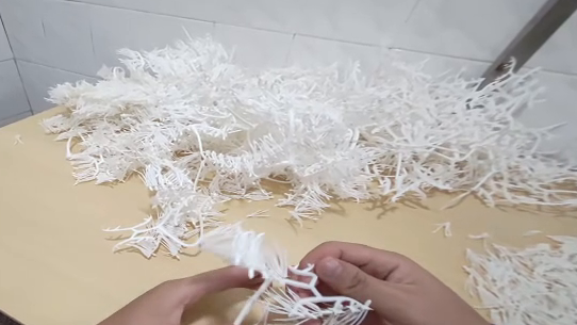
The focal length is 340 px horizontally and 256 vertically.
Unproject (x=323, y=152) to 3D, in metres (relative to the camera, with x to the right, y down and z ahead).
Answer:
(0.032, -0.012, 0.375)

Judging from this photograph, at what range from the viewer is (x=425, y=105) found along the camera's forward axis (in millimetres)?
483

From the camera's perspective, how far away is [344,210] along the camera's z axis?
43.8 cm

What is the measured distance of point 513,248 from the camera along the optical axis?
1.436 feet

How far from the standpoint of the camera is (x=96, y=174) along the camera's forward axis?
0.372m

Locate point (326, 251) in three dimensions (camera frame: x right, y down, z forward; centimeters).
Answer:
(2.3, 7.5, 22.3)

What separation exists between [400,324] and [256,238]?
0.586ft

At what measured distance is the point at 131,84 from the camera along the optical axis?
0.440 metres

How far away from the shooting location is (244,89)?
38.6 centimetres

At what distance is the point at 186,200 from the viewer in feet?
1.022

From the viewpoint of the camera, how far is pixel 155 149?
14.34 inches

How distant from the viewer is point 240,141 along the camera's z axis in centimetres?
43.5

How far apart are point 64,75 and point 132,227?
0.770 m

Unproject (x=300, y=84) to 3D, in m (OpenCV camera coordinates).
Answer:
(0.010, -0.142, 0.525)
